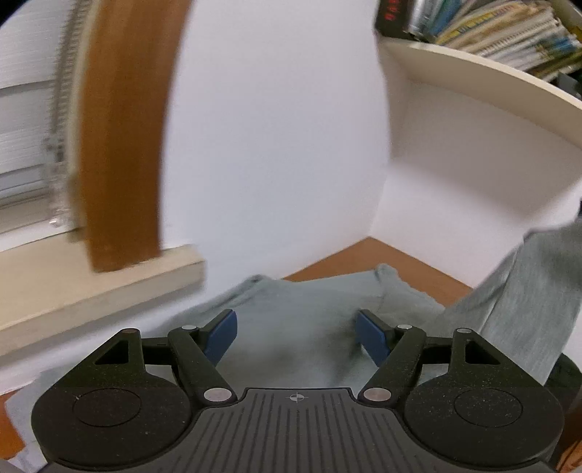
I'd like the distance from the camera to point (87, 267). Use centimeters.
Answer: 18.8
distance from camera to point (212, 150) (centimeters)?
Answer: 27.4
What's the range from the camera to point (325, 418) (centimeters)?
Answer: 5.2
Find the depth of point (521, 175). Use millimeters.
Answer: 446
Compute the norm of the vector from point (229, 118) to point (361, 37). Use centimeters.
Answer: 29.8
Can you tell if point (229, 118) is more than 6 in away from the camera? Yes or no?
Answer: yes
